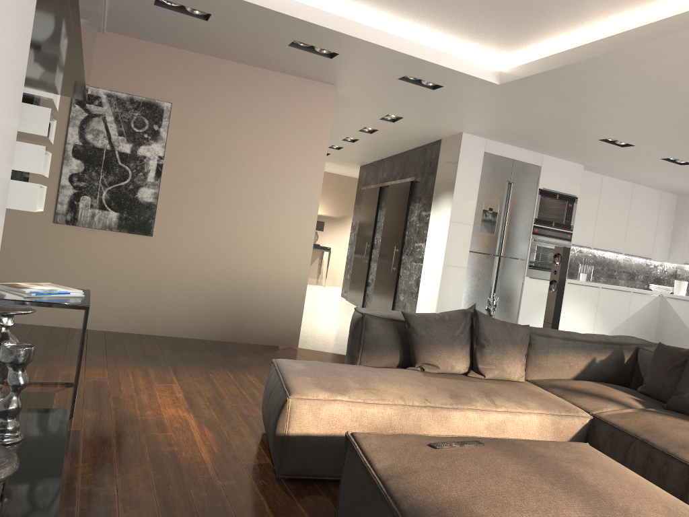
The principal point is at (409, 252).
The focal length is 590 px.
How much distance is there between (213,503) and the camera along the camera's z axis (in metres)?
2.28

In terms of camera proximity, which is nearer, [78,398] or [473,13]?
[78,398]

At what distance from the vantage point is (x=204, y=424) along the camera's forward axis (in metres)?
3.13

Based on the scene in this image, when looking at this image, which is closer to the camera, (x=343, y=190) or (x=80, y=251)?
(x=80, y=251)

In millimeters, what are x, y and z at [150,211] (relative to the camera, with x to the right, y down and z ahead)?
(-2233, -358, 5099)

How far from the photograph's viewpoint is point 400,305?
796cm

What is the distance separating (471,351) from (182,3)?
3.01 meters

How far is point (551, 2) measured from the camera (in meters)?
3.59

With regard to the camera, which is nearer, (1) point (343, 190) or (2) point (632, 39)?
(2) point (632, 39)

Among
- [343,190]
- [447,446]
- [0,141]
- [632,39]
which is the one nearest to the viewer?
[0,141]

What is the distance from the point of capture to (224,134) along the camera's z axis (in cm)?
529

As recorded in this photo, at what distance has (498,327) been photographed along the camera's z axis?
341 centimetres

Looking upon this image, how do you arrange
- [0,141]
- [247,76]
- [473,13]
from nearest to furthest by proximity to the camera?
1. [0,141]
2. [473,13]
3. [247,76]

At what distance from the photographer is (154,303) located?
5178 millimetres

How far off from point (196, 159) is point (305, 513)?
12.3 feet

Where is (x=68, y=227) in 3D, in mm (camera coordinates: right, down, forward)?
(-2839, -206, 4933)

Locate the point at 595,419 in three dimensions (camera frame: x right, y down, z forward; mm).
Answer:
(941, 841, 2993)

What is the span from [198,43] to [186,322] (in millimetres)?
2395

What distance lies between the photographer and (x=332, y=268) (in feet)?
43.6

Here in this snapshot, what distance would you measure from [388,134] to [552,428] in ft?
17.5

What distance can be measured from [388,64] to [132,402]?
3.04 meters

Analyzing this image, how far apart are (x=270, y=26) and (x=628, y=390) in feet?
11.2

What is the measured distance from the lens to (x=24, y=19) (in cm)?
54
